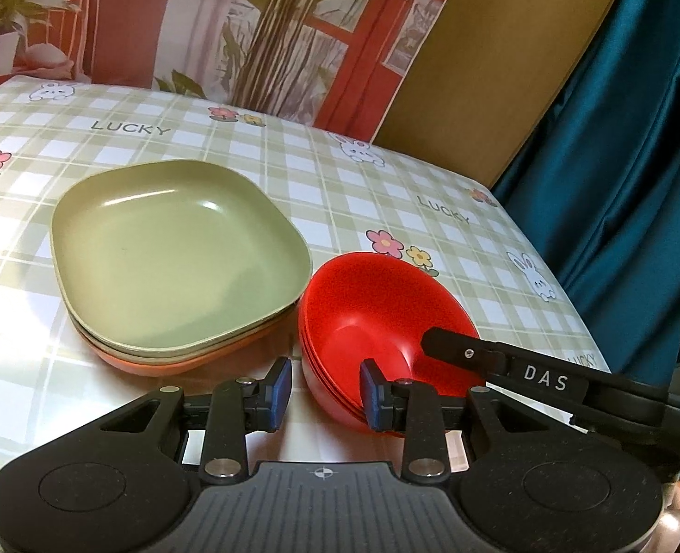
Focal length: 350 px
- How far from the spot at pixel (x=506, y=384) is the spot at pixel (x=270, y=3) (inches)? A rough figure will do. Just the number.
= 20
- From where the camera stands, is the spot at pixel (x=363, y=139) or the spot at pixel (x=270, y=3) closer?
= spot at pixel (x=270, y=3)
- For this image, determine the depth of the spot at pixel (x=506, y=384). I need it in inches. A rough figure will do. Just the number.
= 6
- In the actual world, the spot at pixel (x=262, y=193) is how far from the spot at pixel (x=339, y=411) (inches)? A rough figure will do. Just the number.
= 6
